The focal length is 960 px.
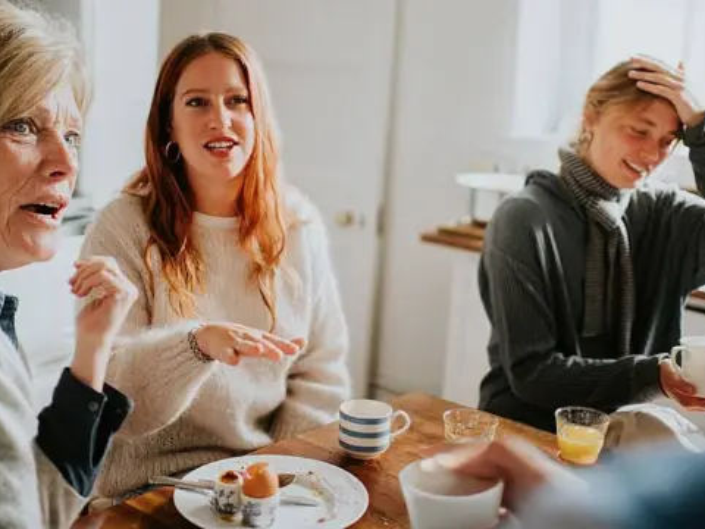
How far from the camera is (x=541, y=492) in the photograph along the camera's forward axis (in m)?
1.08

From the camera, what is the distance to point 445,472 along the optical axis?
1.17 meters

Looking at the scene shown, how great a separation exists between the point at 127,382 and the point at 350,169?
1.79 m

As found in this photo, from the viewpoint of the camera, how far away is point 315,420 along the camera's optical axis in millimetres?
2005

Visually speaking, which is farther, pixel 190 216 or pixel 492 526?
pixel 190 216

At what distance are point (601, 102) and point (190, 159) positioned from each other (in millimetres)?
884

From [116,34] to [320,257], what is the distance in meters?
0.85

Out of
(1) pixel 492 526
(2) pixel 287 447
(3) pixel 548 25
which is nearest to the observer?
(1) pixel 492 526

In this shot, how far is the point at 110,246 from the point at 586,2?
1.98 metres

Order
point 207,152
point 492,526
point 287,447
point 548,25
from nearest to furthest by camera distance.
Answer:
point 492,526
point 287,447
point 207,152
point 548,25

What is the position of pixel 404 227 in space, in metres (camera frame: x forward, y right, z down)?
(3.40, 0.18, -0.13)

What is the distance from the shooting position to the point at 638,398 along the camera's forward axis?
1973 mm

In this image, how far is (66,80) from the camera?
120 cm

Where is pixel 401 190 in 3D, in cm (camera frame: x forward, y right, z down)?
(339, 17, -26)

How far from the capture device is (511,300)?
203 cm

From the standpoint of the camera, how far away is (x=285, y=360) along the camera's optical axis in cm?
197

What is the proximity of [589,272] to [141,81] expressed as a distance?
1.26 meters

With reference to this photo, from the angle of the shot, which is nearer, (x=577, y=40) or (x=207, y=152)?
(x=207, y=152)

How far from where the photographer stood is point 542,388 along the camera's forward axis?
201 centimetres

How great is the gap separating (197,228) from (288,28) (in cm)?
170

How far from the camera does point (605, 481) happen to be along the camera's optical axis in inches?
37.8

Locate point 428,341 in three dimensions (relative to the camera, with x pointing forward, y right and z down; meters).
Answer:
(3.42, 0.27, 0.27)

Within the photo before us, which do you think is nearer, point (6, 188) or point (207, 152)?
point (6, 188)
